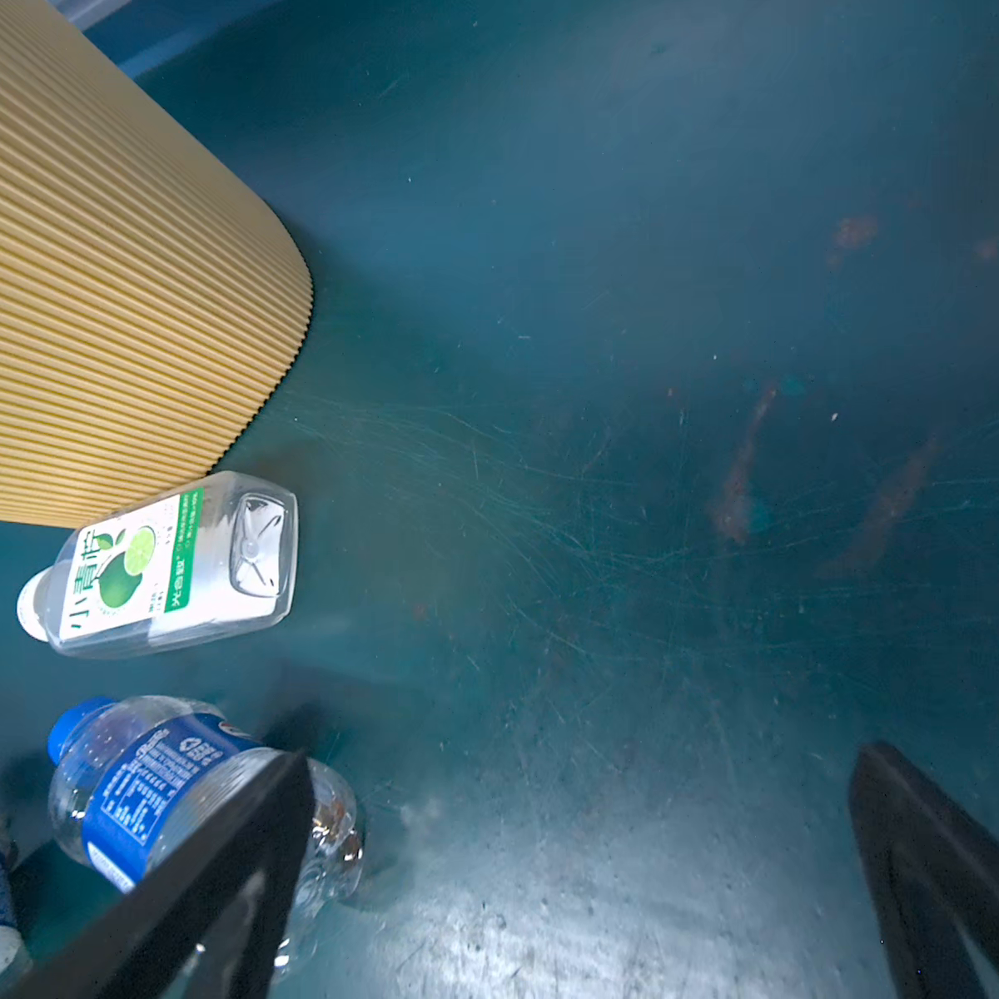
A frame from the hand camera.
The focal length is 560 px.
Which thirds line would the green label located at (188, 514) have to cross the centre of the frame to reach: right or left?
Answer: right
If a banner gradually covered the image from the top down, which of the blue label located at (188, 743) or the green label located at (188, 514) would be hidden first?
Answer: the green label
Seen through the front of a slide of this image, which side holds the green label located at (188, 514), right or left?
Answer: left
